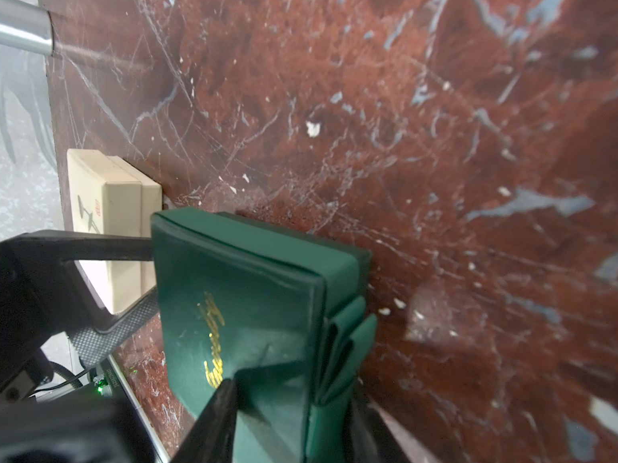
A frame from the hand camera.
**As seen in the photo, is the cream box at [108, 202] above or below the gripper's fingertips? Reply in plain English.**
In the photo, the cream box at [108, 202] is above the gripper's fingertips.

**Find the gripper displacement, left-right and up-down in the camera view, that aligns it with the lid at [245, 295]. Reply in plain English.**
It needs 1.3 centimetres to the left and 3.7 centimetres up.

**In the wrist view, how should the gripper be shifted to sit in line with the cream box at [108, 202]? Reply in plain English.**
Just 10.8 centimetres to the left and 3.3 centimetres up.

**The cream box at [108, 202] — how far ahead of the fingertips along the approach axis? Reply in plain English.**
8.8 centimetres or so.

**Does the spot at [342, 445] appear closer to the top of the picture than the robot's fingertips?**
No.

